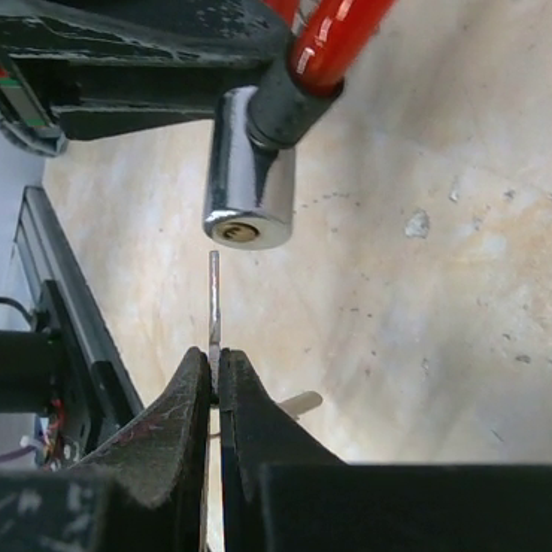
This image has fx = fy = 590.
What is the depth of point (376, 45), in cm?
18.5
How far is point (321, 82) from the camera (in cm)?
12.8
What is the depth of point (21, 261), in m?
0.666
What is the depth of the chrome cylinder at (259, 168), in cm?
16.0
